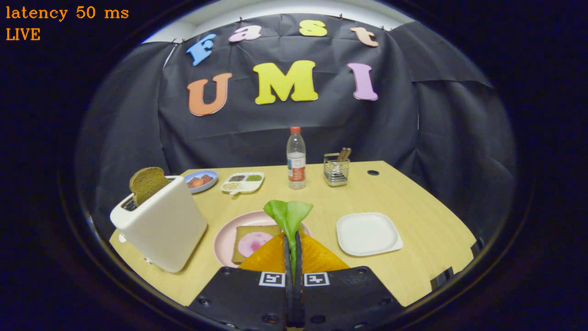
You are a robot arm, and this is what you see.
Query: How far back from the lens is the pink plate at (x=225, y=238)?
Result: 262 mm.
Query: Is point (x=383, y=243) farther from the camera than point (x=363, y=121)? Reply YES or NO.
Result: NO.
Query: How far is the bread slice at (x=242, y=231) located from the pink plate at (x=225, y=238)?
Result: 46 mm.
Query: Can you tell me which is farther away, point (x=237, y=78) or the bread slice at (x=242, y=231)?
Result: Point (x=237, y=78).
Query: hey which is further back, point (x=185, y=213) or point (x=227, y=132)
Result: Point (x=227, y=132).
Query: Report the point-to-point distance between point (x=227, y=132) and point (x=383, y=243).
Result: 906 mm.
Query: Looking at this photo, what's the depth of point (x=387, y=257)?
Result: 203 mm.
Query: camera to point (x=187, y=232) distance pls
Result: 210 mm.
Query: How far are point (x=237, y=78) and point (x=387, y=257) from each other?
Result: 1087 mm.
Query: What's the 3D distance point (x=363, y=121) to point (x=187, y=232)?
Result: 984 mm.
